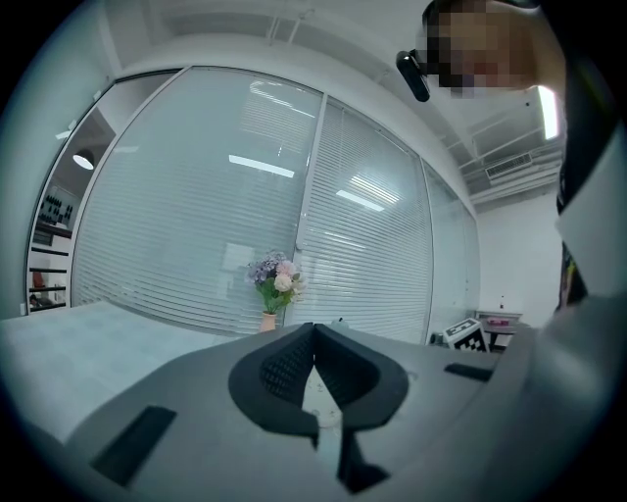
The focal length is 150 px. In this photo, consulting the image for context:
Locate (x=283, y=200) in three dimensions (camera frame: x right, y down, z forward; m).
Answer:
(-0.125, -0.215, 0.606)

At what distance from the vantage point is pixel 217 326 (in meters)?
0.45

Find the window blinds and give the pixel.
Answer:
(196, 226)

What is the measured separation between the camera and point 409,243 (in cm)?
89.7

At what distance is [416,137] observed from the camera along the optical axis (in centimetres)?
125.0

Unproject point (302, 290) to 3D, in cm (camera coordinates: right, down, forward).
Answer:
(-3.0, 11.5, 41.4)

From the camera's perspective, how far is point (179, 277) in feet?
1.38

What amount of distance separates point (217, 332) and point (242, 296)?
170 mm

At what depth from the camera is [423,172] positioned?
3.740ft

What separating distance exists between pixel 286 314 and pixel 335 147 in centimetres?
92.6

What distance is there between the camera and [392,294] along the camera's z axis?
0.78m

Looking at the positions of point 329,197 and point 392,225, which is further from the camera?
point 392,225

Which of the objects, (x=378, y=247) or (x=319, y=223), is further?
(x=378, y=247)

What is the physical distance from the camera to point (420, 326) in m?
0.87

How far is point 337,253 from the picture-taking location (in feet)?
2.20

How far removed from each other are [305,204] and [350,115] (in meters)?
0.97

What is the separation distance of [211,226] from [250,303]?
32.3cm

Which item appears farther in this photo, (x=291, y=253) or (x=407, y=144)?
(x=407, y=144)
